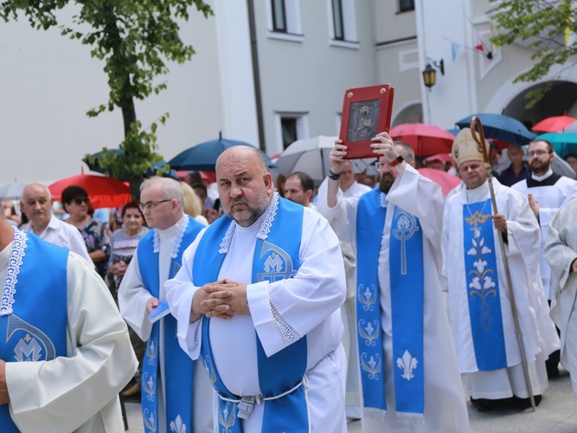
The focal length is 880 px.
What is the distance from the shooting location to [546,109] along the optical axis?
2144 centimetres

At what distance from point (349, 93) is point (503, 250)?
2093 mm

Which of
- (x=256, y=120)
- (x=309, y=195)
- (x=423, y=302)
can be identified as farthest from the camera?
(x=256, y=120)

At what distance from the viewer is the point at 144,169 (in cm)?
914

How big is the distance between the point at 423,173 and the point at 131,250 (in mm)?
4412

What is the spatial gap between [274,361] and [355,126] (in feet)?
6.90

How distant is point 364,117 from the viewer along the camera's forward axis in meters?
5.48

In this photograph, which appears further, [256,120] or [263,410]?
[256,120]

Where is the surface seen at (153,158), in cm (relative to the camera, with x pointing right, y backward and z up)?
(-142, -924, 62)

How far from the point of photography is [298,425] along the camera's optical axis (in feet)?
12.6

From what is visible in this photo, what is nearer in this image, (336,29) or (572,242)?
(572,242)

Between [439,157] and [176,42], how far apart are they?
7.26m

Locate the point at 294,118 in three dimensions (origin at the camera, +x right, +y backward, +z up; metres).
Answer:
(0.14, -19.89, 2.23)

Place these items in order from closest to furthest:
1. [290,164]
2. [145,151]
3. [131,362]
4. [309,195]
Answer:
[131,362] < [309,195] < [145,151] < [290,164]

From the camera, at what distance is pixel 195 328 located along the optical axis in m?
4.04

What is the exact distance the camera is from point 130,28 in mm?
8987

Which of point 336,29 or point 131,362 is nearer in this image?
point 131,362

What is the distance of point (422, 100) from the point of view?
20277 millimetres

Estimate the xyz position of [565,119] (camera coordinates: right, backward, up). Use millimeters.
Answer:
(4799, -15180, 1672)

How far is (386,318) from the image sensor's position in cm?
610

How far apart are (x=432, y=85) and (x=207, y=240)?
15.6 meters

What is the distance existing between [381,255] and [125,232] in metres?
2.69

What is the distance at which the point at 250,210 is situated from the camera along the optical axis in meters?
4.03
